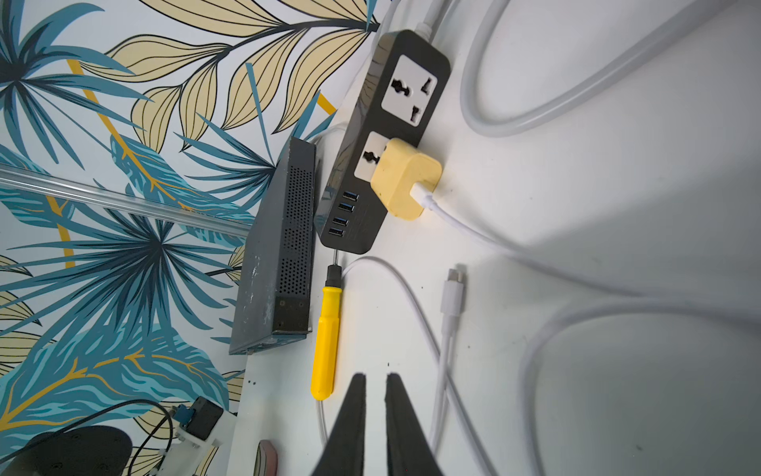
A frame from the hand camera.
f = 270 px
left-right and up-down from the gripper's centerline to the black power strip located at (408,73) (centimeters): right: 2.1 / up: 9.8
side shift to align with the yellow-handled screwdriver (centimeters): left: 4.9
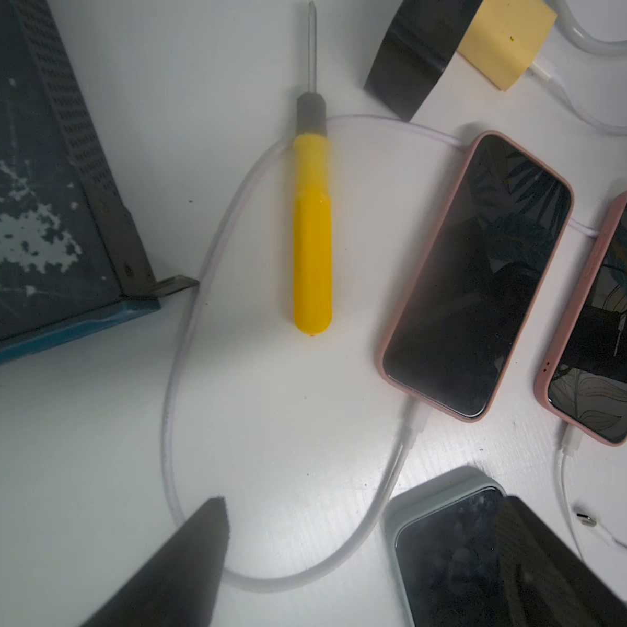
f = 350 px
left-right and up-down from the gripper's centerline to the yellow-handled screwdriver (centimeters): left: 2.4 / up: 4.7
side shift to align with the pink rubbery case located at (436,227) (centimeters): right: 4.2
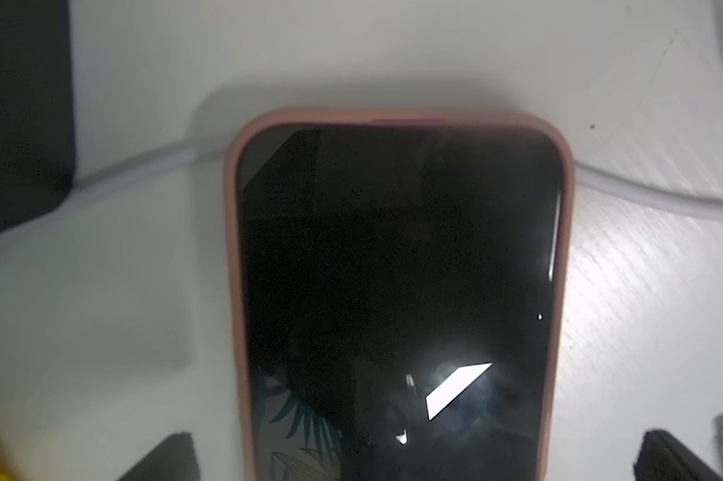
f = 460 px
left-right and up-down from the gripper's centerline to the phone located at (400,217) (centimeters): left: 0.3 / up: 3.9
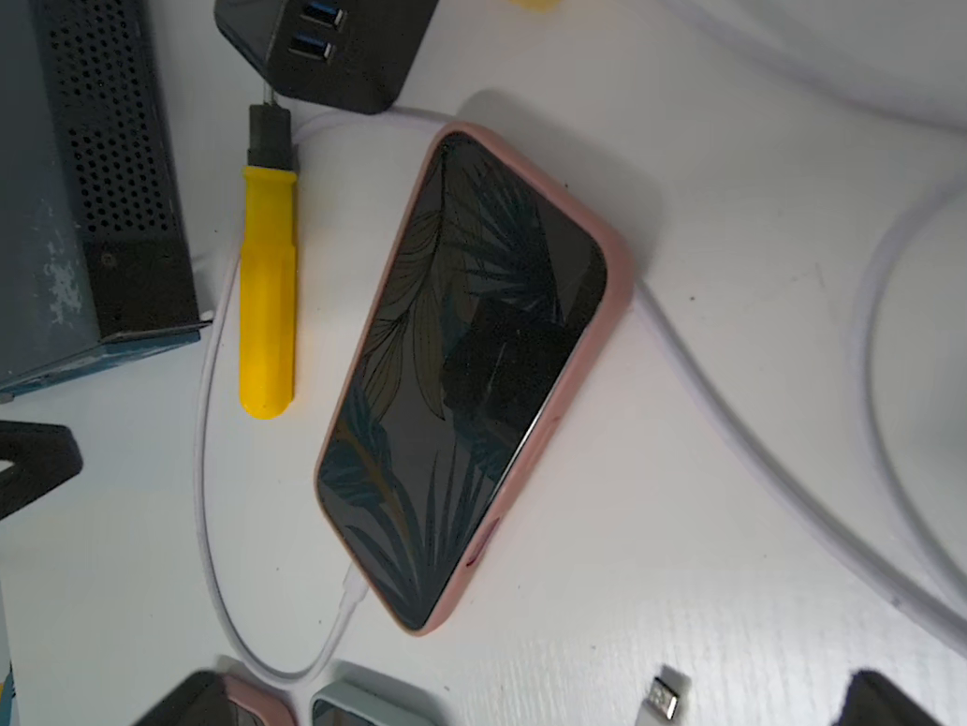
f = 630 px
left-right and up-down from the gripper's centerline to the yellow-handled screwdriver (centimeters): left: 10.5 / up: 1.0
